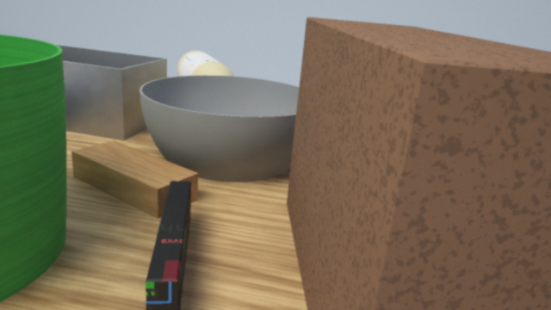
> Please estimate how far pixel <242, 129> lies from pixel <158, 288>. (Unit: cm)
~14.0 cm
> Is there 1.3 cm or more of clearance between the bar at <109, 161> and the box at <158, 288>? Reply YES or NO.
NO
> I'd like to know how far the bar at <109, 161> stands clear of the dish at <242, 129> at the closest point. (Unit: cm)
~1.3 cm
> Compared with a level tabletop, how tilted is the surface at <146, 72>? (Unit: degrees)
~90 degrees
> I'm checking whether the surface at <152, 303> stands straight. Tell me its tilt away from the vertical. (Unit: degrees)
~0 degrees
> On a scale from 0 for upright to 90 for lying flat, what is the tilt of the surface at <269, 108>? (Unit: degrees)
~18 degrees
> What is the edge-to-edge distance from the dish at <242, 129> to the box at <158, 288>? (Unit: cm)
~4.5 cm
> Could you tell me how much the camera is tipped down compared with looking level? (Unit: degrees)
~20 degrees
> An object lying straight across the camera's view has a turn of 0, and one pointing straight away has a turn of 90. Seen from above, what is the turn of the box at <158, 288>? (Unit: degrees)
~83 degrees
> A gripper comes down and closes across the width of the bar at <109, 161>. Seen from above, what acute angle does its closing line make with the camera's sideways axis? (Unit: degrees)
~58 degrees
